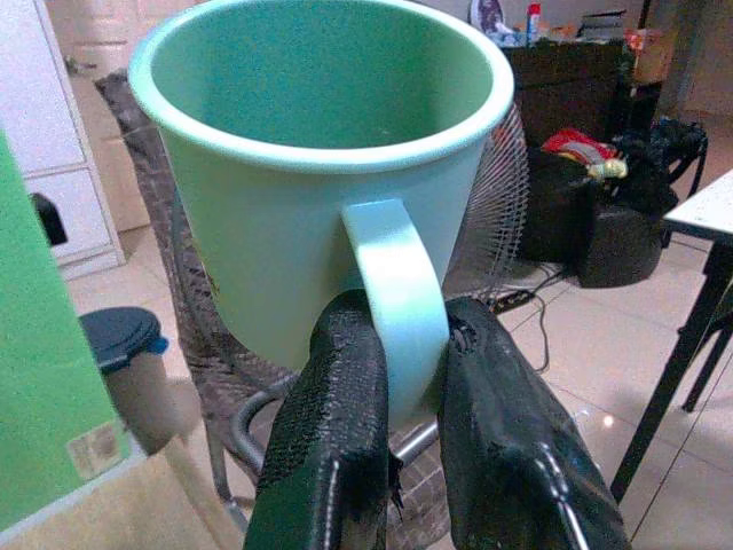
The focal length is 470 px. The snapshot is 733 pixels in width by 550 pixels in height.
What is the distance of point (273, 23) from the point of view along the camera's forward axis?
0.123 meters

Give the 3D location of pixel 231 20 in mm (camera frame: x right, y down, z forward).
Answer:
(-36, -65, 117)

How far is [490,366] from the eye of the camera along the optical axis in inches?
2.76

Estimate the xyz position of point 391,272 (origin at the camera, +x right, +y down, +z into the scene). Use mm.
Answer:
(3, -1, 77)

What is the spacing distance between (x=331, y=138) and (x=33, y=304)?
147mm

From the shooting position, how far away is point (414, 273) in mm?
78

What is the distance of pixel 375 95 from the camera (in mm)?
140

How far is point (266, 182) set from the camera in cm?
7.9

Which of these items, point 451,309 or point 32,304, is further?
point 32,304

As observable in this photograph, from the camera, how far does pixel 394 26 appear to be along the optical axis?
0.124 metres

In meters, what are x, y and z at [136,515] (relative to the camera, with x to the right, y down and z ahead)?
(-0.116, 0.117, 0.227)

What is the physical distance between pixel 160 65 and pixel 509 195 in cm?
55.3

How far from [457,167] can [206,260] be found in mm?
66

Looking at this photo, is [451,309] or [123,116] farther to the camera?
[123,116]

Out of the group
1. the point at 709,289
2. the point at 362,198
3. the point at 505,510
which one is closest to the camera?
the point at 505,510

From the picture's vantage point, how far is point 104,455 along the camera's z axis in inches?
9.49

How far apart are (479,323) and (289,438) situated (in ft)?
0.124

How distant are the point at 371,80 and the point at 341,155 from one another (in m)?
0.074

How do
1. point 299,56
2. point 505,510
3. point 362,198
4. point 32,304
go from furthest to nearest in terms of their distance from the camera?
point 32,304
point 299,56
point 362,198
point 505,510

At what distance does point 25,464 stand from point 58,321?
0.235ft

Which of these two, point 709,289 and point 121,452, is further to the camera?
point 709,289

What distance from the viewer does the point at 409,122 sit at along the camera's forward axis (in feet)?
0.456

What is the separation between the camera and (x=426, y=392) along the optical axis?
0.081m
